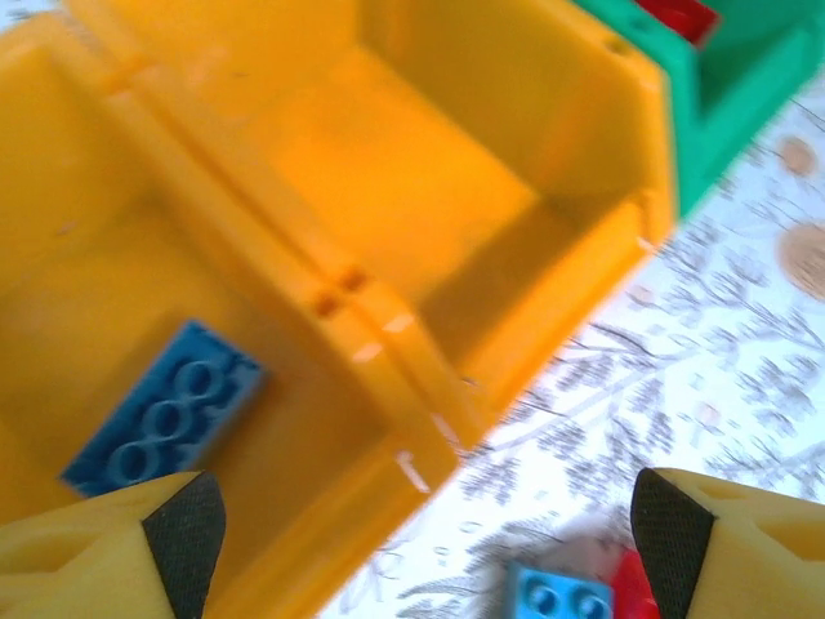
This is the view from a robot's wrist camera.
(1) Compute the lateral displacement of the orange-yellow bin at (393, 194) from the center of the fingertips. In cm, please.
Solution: Left 1.2 centimeters
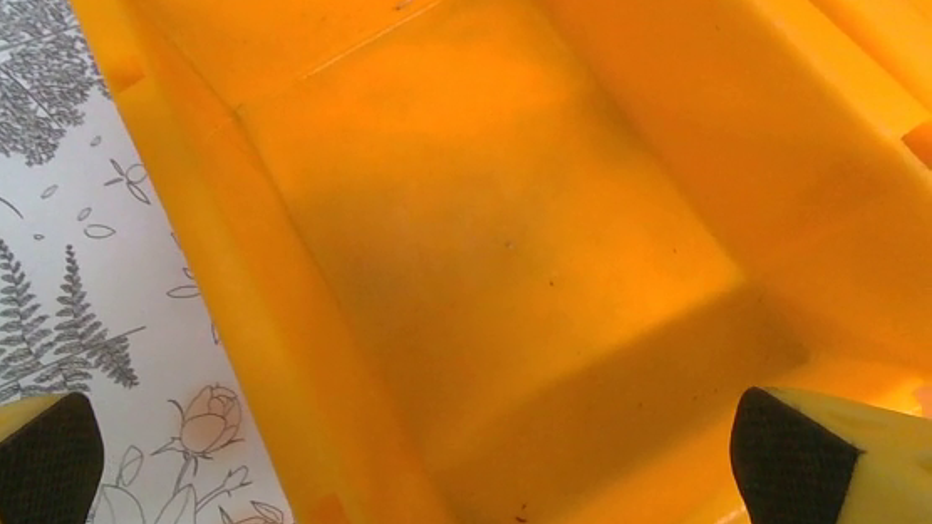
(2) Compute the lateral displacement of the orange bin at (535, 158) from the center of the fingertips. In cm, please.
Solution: Right 3.7 centimeters
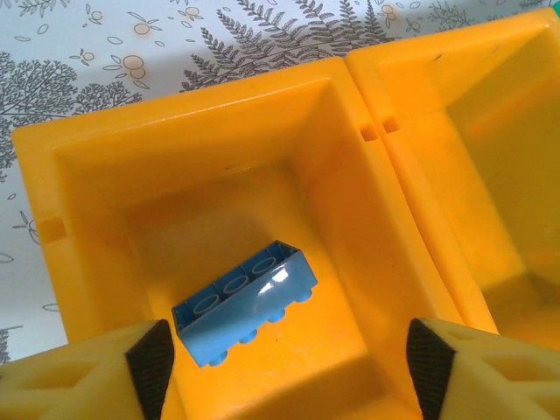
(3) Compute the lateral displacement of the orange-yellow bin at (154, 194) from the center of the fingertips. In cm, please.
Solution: Left 6.9 centimeters
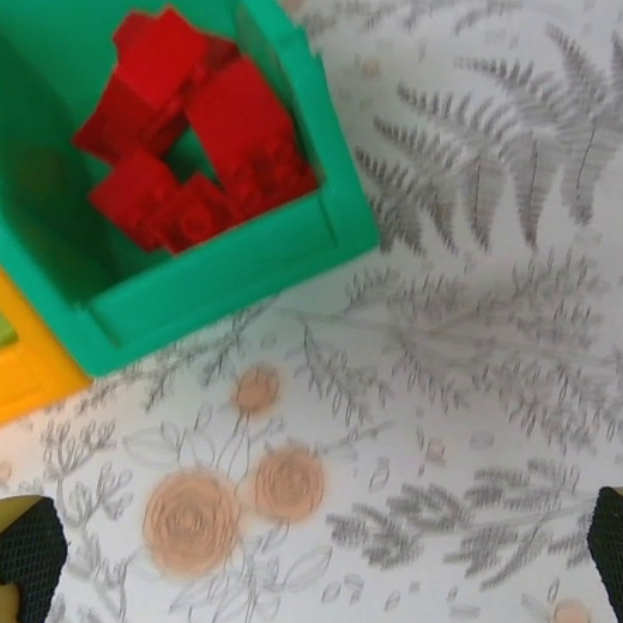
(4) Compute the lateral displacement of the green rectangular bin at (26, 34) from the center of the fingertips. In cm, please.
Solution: Left 13.8 centimeters
